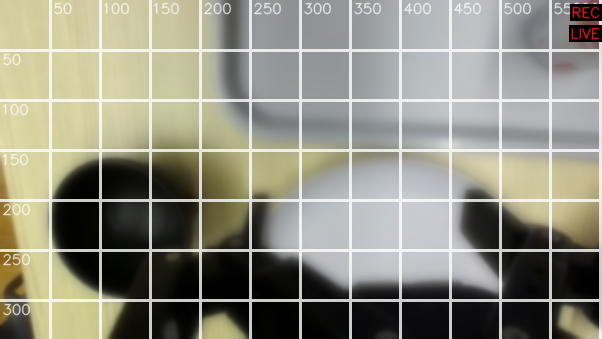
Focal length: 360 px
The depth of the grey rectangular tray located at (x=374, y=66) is 11.8 in.
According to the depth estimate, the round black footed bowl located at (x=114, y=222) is 13.5 in from the camera.
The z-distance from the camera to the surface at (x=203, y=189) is 13.5 in.
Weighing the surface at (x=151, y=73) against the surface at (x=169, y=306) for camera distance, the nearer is the surface at (x=169, y=306).
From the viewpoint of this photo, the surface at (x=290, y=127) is 12.0 in away.
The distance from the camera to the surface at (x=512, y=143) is 11.3 in.
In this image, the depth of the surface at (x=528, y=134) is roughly 11.5 in.
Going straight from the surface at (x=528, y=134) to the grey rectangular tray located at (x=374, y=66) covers 5.4 in.
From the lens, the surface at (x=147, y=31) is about 12.5 in away.
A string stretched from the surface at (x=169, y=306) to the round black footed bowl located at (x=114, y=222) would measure 11.7 in.
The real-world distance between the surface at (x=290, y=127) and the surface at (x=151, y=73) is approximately 5.5 in.
